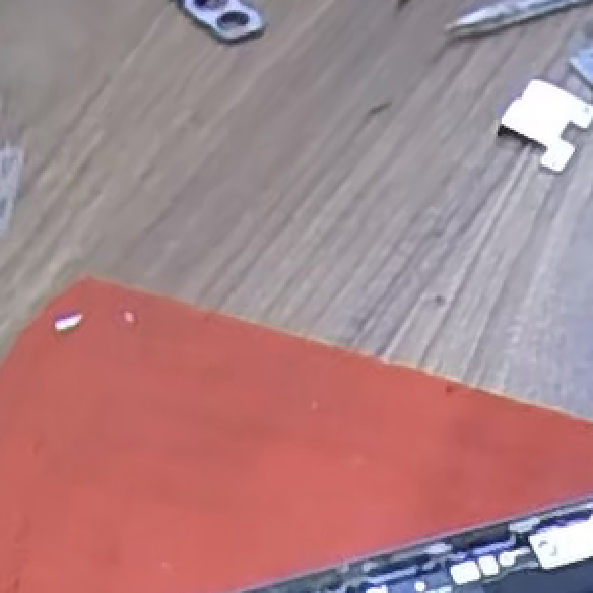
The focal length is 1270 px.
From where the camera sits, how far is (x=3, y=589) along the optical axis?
0.20 metres

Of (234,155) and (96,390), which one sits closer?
(96,390)

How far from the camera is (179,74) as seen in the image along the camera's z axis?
15.05 inches

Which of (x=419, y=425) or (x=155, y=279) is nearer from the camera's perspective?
(x=419, y=425)

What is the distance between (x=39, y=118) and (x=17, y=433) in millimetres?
163

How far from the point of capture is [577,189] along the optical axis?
34.2cm

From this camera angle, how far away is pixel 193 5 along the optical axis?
0.41m

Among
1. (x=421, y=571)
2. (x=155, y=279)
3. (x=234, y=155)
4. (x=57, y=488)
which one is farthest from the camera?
(x=234, y=155)

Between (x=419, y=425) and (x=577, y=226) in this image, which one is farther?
(x=577, y=226)

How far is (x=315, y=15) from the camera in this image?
1.319 feet

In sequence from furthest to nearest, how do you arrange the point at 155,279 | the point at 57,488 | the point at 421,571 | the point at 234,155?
the point at 234,155 → the point at 155,279 → the point at 57,488 → the point at 421,571

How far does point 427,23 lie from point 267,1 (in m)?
0.05

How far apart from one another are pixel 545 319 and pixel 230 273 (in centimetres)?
7.9

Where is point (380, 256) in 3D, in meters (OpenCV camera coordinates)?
(0.021, -0.010, 0.323)

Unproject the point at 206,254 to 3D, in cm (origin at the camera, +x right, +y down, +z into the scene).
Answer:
(-2.3, -1.0, 32.5)

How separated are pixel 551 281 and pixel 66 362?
0.13 meters

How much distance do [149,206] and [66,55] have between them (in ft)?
0.25

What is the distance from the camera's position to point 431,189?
13.46 inches

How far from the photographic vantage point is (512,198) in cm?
33.9

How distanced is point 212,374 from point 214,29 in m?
0.20

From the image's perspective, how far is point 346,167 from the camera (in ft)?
1.15

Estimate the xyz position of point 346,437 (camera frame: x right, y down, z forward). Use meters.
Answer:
(0.009, 0.025, 0.228)

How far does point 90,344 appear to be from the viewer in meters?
0.24
